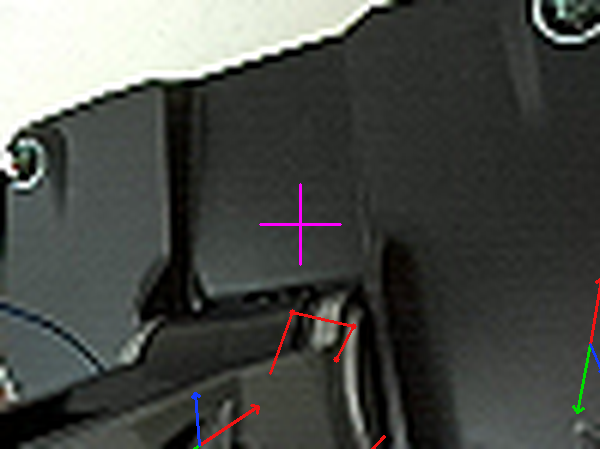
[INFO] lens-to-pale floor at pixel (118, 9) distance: 36 in
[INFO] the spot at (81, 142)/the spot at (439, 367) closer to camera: The spot at (439, 367)
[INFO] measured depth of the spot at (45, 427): 10 in
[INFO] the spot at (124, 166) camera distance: 21 in
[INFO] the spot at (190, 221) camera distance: 21 in
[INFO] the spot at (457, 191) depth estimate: 16 in
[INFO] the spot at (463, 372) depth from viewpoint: 15 in
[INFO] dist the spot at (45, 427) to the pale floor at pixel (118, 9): 32 in
